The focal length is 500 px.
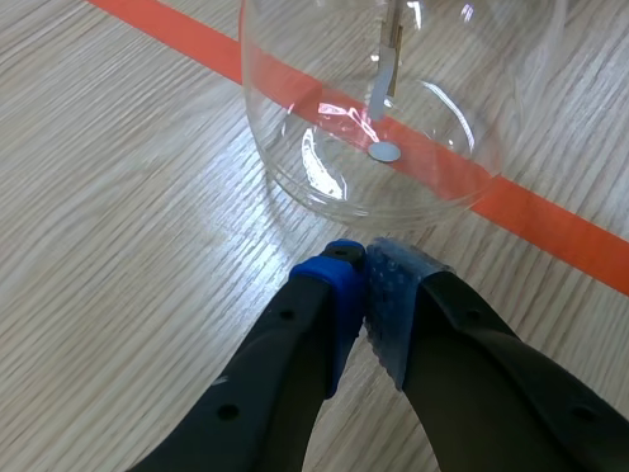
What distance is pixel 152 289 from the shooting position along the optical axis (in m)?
0.17

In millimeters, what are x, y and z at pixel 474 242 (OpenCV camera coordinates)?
(55, 2, 171)

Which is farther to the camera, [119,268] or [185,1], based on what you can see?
[185,1]

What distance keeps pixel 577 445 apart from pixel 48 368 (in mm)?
147

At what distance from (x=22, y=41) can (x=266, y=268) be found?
0.542 ft

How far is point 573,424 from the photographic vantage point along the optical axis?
0.07m

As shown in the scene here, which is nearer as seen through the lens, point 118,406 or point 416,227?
point 118,406

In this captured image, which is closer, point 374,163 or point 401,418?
point 401,418

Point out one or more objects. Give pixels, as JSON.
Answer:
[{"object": "glass flask", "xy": [405, 67]}]

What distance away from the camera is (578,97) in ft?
0.67

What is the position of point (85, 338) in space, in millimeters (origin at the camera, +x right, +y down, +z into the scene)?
(-72, 32, 158)

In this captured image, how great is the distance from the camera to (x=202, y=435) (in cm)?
7.4

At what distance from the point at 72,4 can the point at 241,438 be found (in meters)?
0.24

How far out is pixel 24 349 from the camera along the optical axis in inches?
6.19

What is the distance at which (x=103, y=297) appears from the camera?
165mm

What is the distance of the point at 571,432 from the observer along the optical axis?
7.2 centimetres

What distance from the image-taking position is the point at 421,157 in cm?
18.9

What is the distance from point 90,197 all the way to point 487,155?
14.9cm
